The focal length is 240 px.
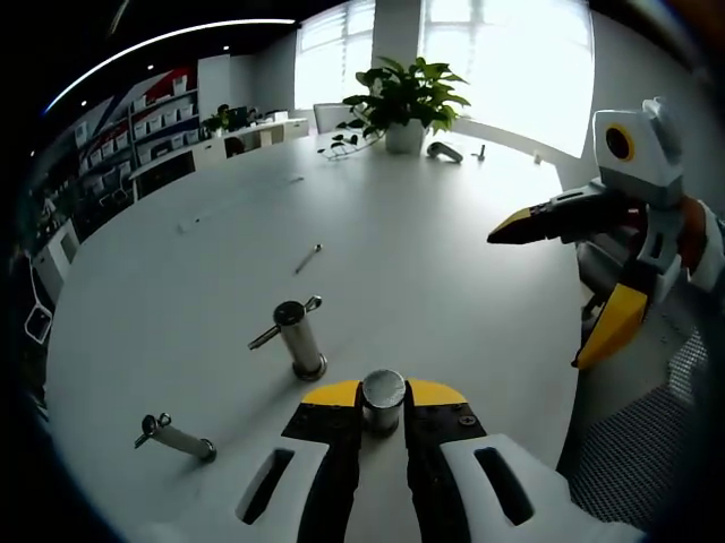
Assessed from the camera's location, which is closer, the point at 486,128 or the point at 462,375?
the point at 462,375

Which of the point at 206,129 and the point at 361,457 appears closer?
the point at 361,457

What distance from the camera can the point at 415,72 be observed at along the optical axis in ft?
1.846

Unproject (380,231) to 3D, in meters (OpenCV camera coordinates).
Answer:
(0.001, -0.063, 0.322)

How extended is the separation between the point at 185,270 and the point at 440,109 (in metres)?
0.825

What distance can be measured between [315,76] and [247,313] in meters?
4.129

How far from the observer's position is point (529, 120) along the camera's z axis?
150.5cm

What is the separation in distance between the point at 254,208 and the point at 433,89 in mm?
643

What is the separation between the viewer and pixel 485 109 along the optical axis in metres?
1.709

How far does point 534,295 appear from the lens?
0.787ft

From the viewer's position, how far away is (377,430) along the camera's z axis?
5.21 inches

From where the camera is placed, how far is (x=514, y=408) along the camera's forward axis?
5.69 inches

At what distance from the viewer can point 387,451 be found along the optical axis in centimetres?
12.5

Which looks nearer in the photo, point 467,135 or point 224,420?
point 224,420

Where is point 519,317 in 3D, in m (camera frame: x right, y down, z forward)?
(0.144, 0.041, 0.216)

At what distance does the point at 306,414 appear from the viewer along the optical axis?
0.245ft

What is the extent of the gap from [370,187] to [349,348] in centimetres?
35.6
